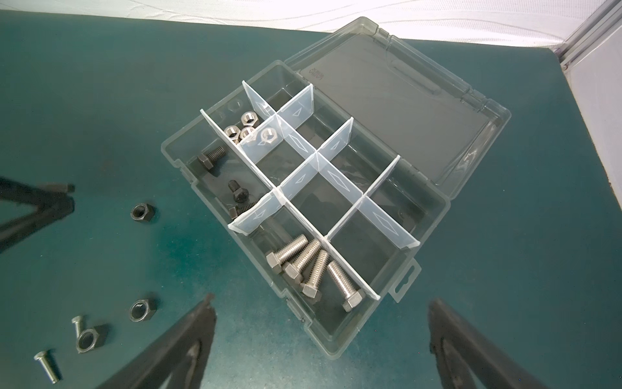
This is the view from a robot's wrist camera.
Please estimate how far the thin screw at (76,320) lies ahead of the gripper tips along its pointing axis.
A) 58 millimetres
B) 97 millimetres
B
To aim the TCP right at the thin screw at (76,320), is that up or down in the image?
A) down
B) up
A
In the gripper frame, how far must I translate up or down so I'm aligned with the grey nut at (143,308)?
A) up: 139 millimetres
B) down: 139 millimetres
B
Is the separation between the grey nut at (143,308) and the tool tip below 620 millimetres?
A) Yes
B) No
A
